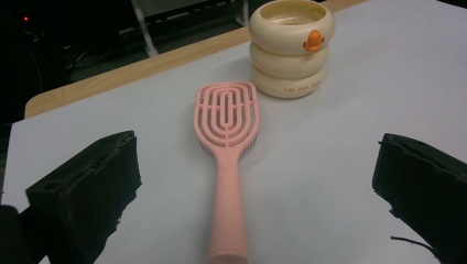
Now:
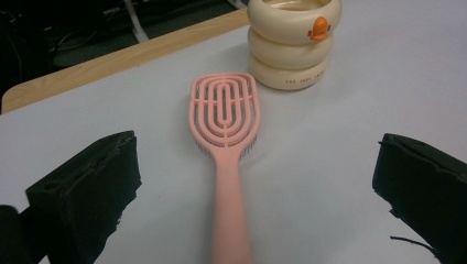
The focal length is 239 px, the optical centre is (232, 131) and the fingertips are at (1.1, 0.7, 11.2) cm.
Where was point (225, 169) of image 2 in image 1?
[225, 167]
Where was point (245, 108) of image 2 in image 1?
[245, 112]
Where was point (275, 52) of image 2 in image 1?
[274, 62]
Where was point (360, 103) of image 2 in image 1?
[357, 110]
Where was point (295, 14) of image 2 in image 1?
[292, 28]
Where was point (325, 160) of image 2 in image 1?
[322, 161]
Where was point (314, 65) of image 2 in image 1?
[311, 74]
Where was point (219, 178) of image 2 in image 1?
[219, 176]
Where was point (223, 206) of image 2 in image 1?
[221, 199]
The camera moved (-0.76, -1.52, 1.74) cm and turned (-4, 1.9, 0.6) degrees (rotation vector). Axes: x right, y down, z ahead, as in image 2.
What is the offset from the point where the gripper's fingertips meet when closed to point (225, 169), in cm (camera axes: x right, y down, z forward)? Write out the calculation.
In image 1: (225, 167)
Lens distortion: small
Corrected for the turn = (225, 167) rotated by (4, -1.9, -0.6) degrees = (217, 150)
Disparity in y = 150 - 169 = -19 px
Pixels from centre = 150 - 131 = 19 px
Depth = (focal length * move down - pixels from centre * move ahead) / disparity = (239 * (-1.52) - 19 * 1.74) / (-19) = (-363.28 - 33.06) / (-19) = -396.34 / (-19) = 20.9 cm
Right of the camera = (x - centre x) * depth / focal length = (225 - 232) * 20.9 / 239 = -0.6 cm
Down from the camera = (y - centre y) * depth / focal length = (169 - 131) * 20.9 / 239 = 3.3 cm
Offset = (right, down, depth) - fingertips = (-0.6, 3.3, 20.9) - (1.1, 0.7, 11.2) = (-1.7, 2.6, 9.7) cm
Is that point where the fingertips would close? no
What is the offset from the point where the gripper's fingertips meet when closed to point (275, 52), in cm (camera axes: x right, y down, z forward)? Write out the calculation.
In image 1: (274, 62)
Lens distortion: small
Corrected for the turn = (274, 62) rotated by (4, -1.9, -0.6) degrees = (266, 44)
Disparity in x = 266 - 275 = -9 px, too small to triangulate
Estimated depth ~ 26.2 cm
Right of the camera ~ 4.8 cm
Down from the camera ~ -8.8 cm
Offset = (right, down, depth) - fingertips = (4.8, -8.8, 26.2) - (1.1, 0.7, 11.2) = (3.7, -9.5, 15.0) cm
Is that point where the fingertips would close? no
